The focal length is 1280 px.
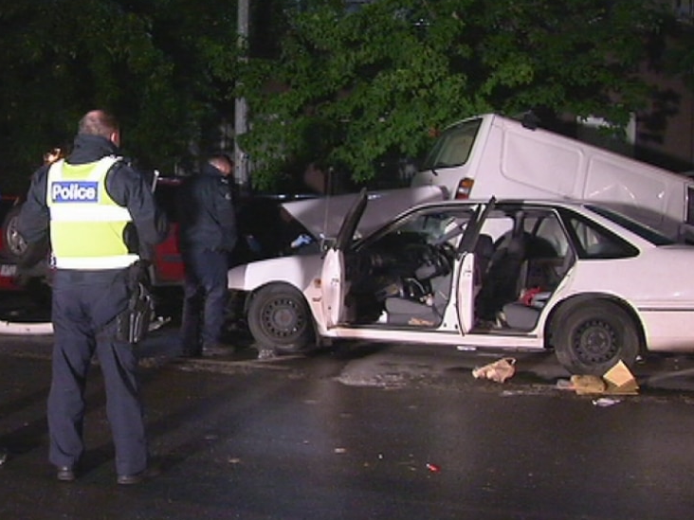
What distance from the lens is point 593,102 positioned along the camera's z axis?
666 inches

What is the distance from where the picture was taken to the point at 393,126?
15802 millimetres

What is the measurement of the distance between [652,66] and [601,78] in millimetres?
3223

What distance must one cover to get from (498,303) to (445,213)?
3.07ft

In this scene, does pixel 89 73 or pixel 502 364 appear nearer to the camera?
pixel 502 364

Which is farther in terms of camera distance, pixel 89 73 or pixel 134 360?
pixel 89 73

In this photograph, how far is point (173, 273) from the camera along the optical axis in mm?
13255

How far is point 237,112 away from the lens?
55.4 ft

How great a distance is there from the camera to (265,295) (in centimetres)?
1110

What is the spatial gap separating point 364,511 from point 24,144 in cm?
1106

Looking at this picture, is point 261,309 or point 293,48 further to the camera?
point 293,48

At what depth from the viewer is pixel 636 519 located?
253 inches

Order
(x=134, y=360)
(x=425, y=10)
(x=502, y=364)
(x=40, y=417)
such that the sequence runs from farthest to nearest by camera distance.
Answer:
1. (x=425, y=10)
2. (x=502, y=364)
3. (x=40, y=417)
4. (x=134, y=360)

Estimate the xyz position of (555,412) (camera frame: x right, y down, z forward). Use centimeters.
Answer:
(146, 107, 901)

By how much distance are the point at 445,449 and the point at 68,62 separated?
1007 centimetres

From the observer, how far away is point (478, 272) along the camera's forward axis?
1036 centimetres

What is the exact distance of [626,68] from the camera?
685 inches

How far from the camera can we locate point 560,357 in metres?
10.1

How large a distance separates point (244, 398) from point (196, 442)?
1.44 m

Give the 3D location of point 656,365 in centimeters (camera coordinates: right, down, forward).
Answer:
(272, 92, 1131)

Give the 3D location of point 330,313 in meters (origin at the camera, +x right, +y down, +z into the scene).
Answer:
(-0.14, 0.44, 10.55)

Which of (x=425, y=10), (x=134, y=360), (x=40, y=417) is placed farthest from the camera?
(x=425, y=10)

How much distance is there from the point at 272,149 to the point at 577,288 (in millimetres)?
7038
